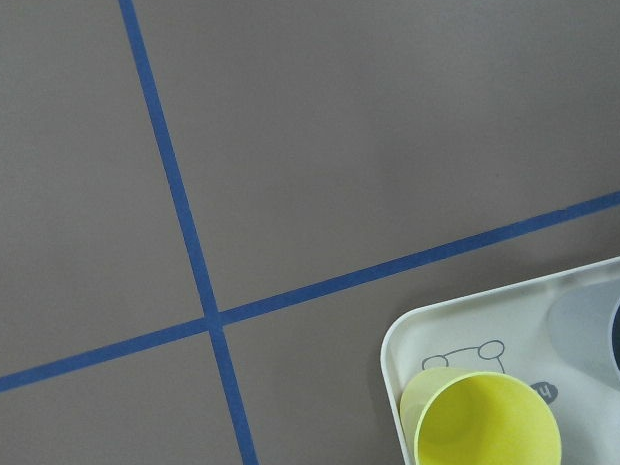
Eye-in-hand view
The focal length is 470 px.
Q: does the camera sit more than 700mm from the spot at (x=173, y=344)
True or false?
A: false
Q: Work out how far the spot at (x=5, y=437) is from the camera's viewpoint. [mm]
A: around 310mm
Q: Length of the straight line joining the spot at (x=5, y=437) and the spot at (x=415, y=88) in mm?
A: around 378mm
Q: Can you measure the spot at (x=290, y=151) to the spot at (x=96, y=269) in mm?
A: around 161mm
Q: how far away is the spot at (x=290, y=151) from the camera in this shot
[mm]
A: around 341mm
